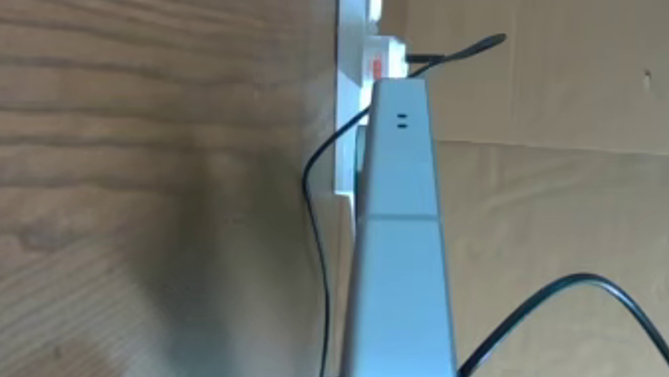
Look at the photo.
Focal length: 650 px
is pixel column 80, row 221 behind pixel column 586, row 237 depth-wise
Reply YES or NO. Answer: NO.
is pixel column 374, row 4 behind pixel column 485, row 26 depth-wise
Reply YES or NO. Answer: NO.
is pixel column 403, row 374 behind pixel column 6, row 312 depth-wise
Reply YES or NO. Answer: NO.
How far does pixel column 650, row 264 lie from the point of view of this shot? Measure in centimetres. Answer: 97.8 cm.
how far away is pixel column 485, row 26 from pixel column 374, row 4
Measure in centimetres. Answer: 45.0 cm.
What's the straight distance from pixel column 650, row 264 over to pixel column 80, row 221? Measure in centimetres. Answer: 95.0 cm.
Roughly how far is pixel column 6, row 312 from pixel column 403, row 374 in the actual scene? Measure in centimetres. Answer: 17.5 cm.
